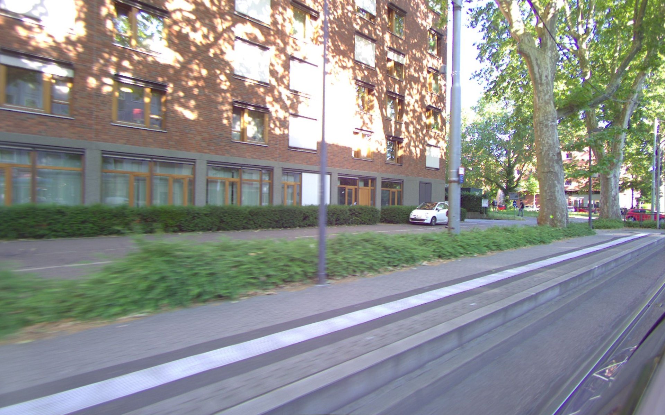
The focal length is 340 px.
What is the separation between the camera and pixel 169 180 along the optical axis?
15.0 metres

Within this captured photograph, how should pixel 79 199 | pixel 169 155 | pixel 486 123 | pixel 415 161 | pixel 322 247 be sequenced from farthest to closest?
1. pixel 486 123
2. pixel 415 161
3. pixel 169 155
4. pixel 79 199
5. pixel 322 247

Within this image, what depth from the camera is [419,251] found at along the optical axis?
7131 millimetres

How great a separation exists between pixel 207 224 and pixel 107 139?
4897 mm

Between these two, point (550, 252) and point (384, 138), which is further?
point (384, 138)

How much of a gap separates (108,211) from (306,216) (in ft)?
28.5

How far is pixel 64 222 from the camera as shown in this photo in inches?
435

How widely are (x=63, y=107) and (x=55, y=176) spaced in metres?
2.51

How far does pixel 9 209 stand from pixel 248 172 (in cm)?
948

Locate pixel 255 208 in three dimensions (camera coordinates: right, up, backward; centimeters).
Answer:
(-327, -20, -1556)

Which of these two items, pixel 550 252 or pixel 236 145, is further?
pixel 236 145

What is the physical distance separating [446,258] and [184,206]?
33.9 ft

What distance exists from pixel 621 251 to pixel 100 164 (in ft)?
56.0

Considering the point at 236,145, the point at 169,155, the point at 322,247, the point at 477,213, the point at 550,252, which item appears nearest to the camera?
the point at 322,247

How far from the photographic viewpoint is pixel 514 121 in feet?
85.0

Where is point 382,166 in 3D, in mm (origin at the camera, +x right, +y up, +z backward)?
(3814, 2475, -23975)

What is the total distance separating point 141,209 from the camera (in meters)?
12.9

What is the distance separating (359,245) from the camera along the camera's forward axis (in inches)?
245

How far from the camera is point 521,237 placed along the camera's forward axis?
33.2 feet

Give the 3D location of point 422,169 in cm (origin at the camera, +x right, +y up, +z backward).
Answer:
(739, 261, -2705)

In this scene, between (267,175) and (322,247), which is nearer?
(322,247)

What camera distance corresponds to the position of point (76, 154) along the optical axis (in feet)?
43.1

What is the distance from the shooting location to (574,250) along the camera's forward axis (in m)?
8.65
